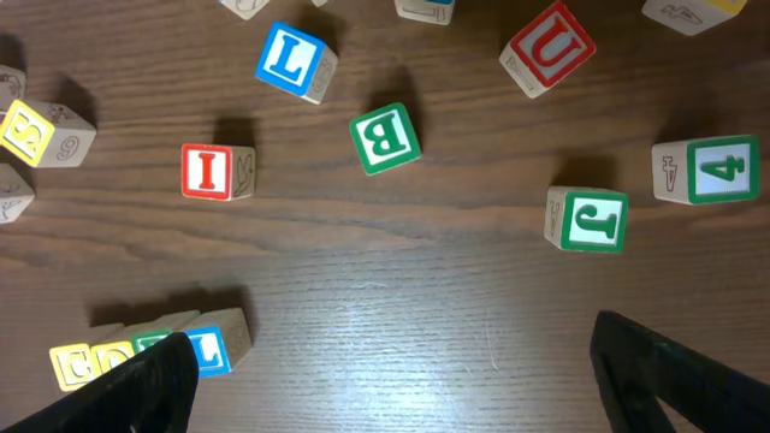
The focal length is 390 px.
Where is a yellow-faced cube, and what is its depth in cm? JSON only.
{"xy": [46, 134], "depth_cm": 22.5}
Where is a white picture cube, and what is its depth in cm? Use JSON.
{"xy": [706, 168], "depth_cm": 18.4}
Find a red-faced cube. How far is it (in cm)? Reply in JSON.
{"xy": [218, 166], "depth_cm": 21.5}
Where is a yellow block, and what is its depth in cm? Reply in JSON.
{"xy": [76, 368], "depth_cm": 24.6}
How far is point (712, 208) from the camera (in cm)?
21.4
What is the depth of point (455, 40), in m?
0.219
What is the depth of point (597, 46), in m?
0.210
